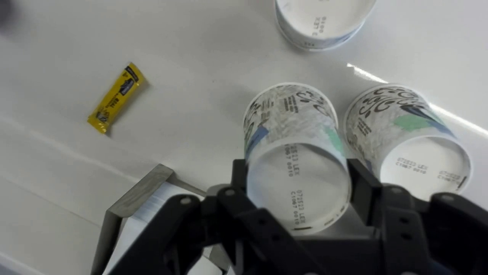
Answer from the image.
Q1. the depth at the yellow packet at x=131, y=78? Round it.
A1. 34 cm

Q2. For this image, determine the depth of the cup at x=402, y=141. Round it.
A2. 20 cm

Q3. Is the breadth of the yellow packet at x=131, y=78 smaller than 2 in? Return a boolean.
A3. true

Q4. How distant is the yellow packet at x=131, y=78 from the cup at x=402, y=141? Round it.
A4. 30 cm

